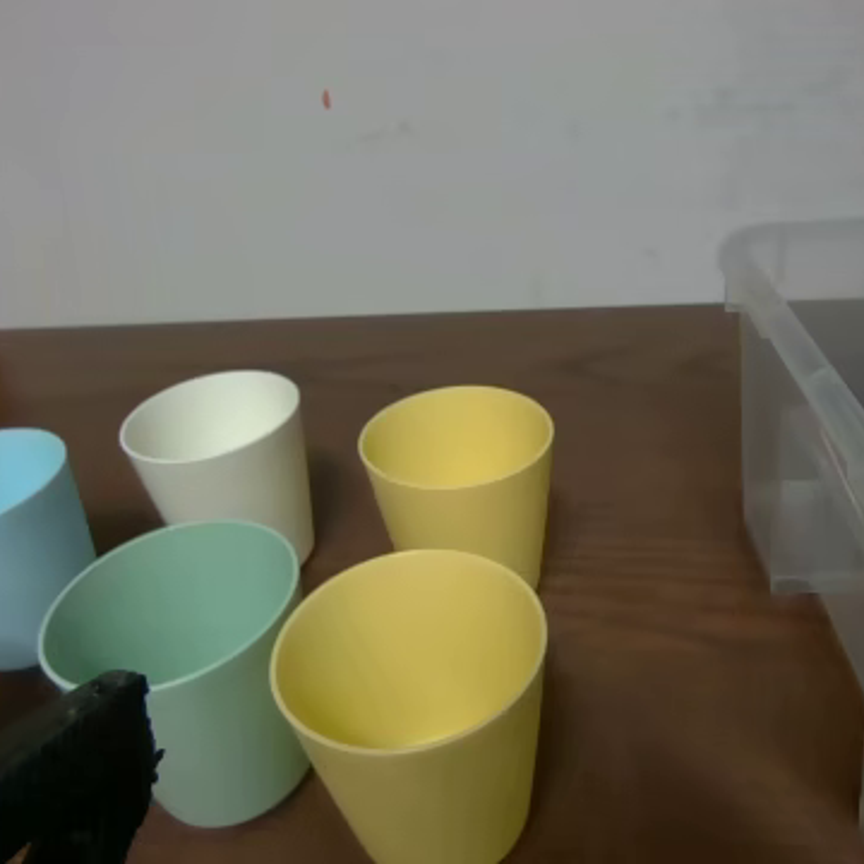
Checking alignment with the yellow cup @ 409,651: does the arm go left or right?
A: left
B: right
A
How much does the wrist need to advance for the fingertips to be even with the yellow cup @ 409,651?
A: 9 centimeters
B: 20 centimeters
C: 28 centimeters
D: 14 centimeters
D
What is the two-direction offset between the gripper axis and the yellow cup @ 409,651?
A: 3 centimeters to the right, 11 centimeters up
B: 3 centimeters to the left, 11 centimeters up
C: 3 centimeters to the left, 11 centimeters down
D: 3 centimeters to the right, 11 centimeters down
C
